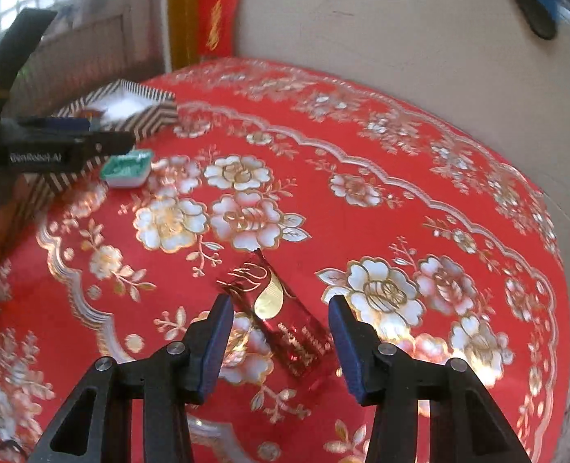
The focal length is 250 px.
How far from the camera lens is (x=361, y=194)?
0.214 m

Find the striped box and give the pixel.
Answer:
(136, 107)

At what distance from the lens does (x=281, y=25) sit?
0.453m

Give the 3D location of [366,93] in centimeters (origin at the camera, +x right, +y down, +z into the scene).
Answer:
(15.5, -26.2, 41.0)

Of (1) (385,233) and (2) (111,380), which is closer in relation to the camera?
(2) (111,380)

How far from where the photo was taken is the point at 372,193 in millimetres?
218

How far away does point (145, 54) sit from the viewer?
52.1 cm

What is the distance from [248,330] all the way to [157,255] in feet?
0.269

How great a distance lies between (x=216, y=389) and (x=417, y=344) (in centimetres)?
12.2

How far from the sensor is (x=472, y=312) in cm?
14.5

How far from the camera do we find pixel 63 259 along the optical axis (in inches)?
5.64

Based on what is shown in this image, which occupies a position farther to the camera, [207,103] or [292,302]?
[207,103]

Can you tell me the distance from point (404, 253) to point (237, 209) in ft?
0.436

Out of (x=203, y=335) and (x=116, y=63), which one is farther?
(x=116, y=63)

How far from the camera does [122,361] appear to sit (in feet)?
0.357

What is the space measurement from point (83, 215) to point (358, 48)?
550mm

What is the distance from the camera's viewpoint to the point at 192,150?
238mm

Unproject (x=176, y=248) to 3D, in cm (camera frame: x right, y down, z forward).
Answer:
(-7.5, 1.1, 16.2)
